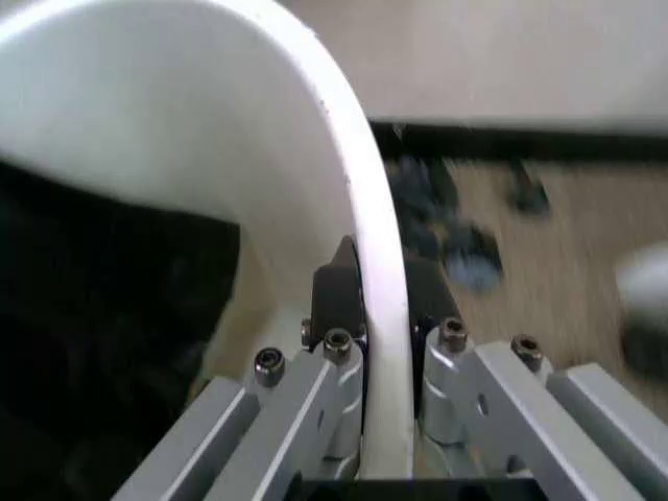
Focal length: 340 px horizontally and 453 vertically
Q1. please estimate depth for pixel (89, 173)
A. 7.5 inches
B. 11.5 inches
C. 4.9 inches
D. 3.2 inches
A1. A.

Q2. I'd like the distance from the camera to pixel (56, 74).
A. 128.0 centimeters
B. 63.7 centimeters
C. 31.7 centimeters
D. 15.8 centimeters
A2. D.

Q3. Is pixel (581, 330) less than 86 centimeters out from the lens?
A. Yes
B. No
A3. A.

